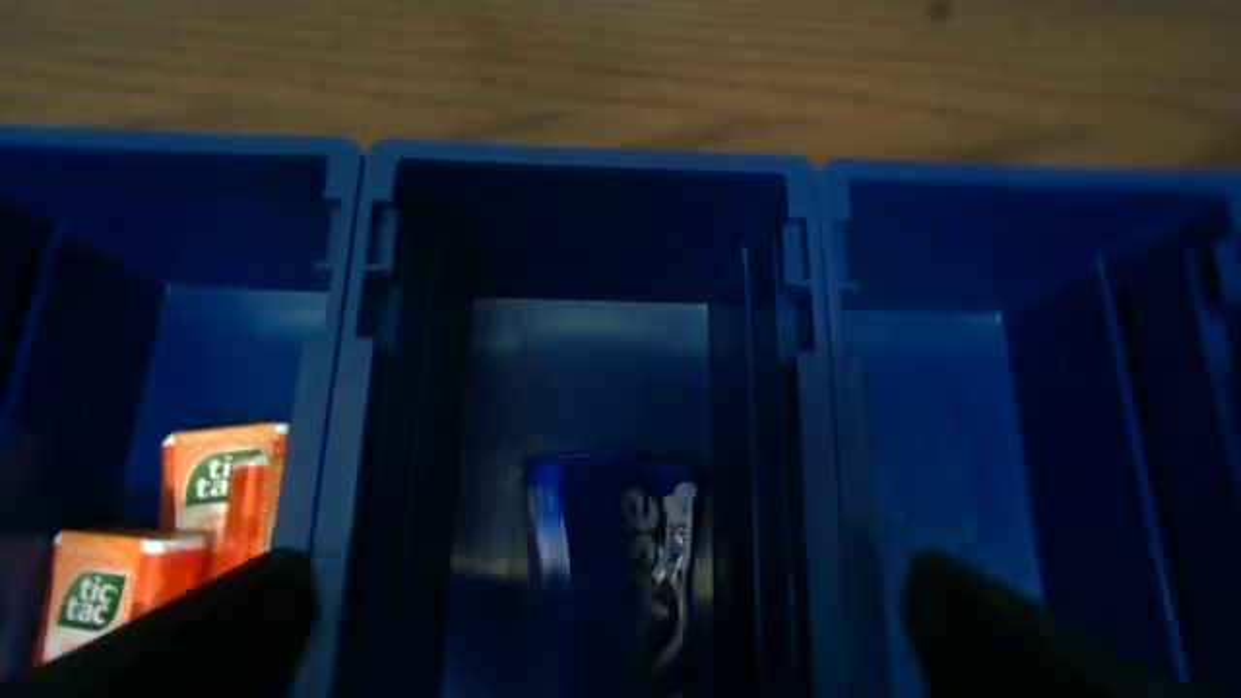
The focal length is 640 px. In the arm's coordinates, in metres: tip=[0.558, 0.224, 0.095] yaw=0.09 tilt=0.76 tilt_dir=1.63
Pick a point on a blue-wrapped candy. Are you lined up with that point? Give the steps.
Blue-wrapped candy: pixel (625, 553)
Spot straight below the gripper: (612, 541)
Offset right in the picture ≈ 0.004 m
Offset up in the picture ≈ -0.003 m
Picture right, in the arm's axes = (cos(yaw), sin(yaw)) = (cos(0.09), sin(0.09)) = (0.996, 0.090)
Picture up, in the arm's axes = (-sin(yaw), cos(yaw)) = (-0.090, 0.996)
Move = offset right × picture right + offset up × picture up = 0.004 × (0.996, 0.090) + (-0.003) × (-0.090, 0.996) = (0.004, -0.003) m
Goal = tip + move = (0.558, 0.224) + (0.004, -0.003) = (0.562, 0.221) m
Distance to move = √(0.004² + (-0.003)²) = 0.005 m
Lined up (within 0.02 m)? 0.005 < 0.02, so yes
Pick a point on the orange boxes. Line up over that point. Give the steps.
Orange boxes: pixel (216, 483)
Spot straight below the gripper: (612, 541)
Offset right in the picture ≈ -0.110 m
Offset up in the picture ≈ 0.013 m
Picture right, in the arm's axes = (cos(yaw), sin(yaw)) = (cos(0.09), sin(0.09)) = (0.996, 0.090)
Picture up, in the arm's axes = (-sin(yaw), cos(yaw)) = (-0.090, 0.996)
Move = offset right × picture right + offset up × picture up = -0.110 × (0.996, 0.090) + 0.013 × (-0.090, 0.996) = (-0.111, 0.003) m
Goal = tip + move = (0.558, 0.224) + (-0.111, 0.003) = (0.447, 0.227) m
Distance to move = √((-0.111)² + 0.003²) = 0.111 m
Lined up already (within 0.02 m)? 0.111 ≥ 0.02, so no
